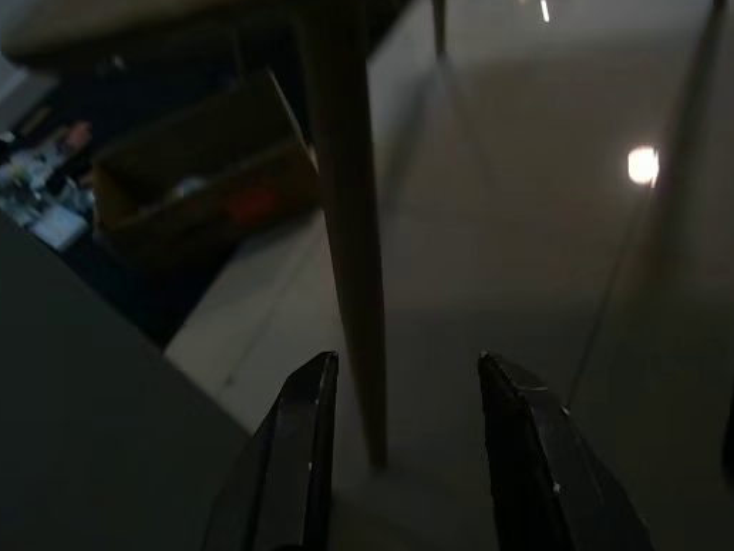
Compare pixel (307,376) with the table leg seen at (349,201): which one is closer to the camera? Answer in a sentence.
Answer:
Pixel (307,376) is nearer the lens.
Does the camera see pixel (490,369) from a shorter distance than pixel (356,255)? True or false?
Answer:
True.
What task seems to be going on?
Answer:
Unclear; nothing is being gripped
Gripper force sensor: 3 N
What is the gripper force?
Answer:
The gripper force sensor reads 3 N.
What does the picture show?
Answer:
A dim, blurry view past two dark gripper fingers shows a shiny tiled floor, the legs of a piece of furniture, and an open cardboard box with some clutter nearby.
